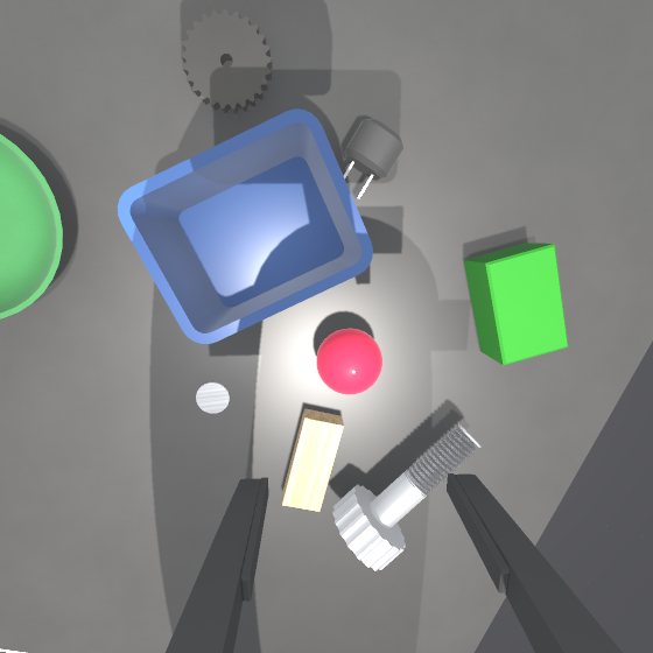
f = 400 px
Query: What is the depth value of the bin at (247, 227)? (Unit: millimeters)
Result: About 234mm from the camera.
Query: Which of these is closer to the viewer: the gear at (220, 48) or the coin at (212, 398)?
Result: Looks like the gear.
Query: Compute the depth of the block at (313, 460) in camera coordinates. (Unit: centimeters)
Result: I'd estimate 25.7cm.
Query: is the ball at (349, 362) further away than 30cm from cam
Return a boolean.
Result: false
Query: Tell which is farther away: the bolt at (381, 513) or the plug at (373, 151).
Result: The bolt is more distant.
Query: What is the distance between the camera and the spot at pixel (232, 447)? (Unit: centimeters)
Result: The spot at pixel (232, 447) sits about 26.7cm away.
